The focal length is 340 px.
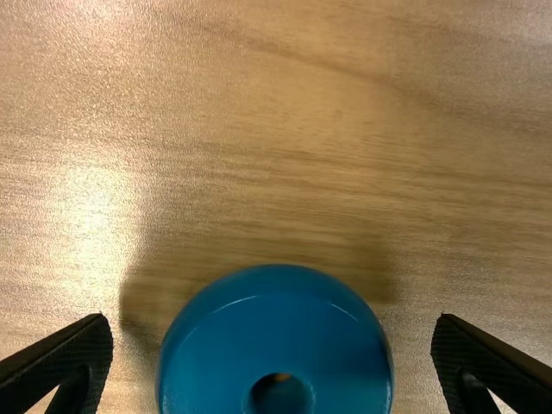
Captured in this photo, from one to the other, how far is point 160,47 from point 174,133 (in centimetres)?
2.3

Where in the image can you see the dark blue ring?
(276, 331)

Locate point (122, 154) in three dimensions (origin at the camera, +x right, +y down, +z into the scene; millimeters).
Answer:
(-42, -15, 95)

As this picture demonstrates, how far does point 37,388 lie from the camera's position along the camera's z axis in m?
0.067

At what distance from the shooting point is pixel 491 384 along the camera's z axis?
2.72 inches

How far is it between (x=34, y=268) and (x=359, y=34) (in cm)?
11.7

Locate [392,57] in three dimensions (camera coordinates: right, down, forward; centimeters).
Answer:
(3.5, -4.3, 9.4)

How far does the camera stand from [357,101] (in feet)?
0.313

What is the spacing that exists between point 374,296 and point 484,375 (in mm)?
38

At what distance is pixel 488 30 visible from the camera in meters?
0.094

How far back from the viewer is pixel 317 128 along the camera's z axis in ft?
0.316

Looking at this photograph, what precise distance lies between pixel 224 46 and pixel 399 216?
0.071m

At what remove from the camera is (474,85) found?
3.79 inches

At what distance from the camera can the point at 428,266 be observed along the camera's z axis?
0.105 metres

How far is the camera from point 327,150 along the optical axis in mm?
97
